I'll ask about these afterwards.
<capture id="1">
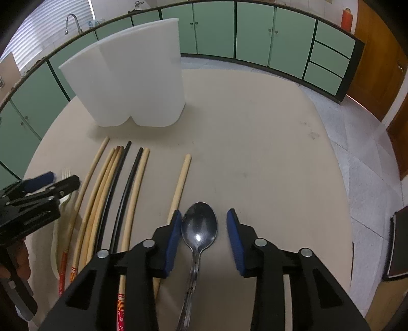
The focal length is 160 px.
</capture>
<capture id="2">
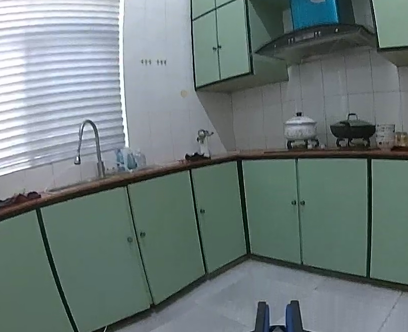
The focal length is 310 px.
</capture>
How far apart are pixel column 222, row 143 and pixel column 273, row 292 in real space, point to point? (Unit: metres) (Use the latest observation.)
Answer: 1.506
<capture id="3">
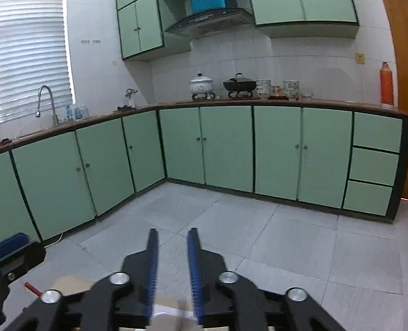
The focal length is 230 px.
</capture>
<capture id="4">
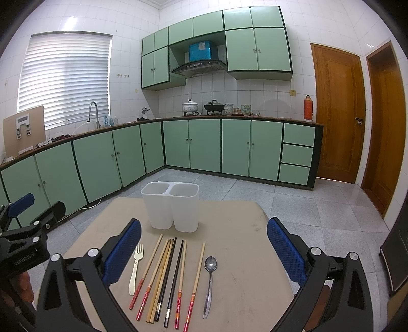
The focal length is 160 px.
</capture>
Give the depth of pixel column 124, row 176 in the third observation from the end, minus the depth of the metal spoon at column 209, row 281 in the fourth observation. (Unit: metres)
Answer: 1.380
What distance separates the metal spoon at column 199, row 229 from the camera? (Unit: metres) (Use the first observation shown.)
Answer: 0.113
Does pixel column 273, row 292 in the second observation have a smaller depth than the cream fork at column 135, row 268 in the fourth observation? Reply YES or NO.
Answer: NO
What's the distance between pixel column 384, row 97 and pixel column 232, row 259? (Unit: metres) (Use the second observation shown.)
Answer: 1.585
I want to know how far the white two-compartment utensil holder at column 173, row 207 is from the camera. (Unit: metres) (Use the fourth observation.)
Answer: 0.387
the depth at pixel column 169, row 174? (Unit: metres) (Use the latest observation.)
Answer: 2.208
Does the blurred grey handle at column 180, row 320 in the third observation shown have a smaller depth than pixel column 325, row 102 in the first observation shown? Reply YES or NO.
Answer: YES
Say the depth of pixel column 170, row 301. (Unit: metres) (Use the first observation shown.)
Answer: 0.090
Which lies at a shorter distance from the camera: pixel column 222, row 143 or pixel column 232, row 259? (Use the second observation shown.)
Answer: pixel column 232, row 259
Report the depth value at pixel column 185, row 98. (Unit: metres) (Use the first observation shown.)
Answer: 0.207
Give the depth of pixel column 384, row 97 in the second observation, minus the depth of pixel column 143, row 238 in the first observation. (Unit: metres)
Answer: 1.713
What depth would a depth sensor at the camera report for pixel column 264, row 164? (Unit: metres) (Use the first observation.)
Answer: 0.145
